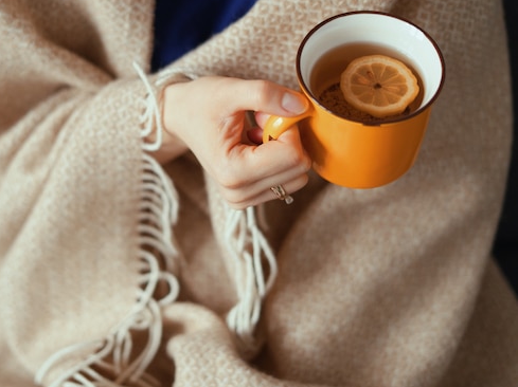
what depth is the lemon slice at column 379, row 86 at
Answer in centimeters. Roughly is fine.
I'd say 59 centimeters.
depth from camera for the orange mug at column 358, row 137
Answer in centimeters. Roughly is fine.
Roughly 57 centimeters from the viewpoint.
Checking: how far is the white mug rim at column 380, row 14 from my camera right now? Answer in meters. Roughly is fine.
Roughly 0.60 meters from the viewpoint.
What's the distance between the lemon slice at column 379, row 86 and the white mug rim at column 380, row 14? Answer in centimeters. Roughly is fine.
About 4 centimeters, straight-line.
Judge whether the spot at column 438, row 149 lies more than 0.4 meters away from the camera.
Yes.
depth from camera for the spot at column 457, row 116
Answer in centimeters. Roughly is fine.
The spot at column 457, row 116 sits about 73 centimeters away.
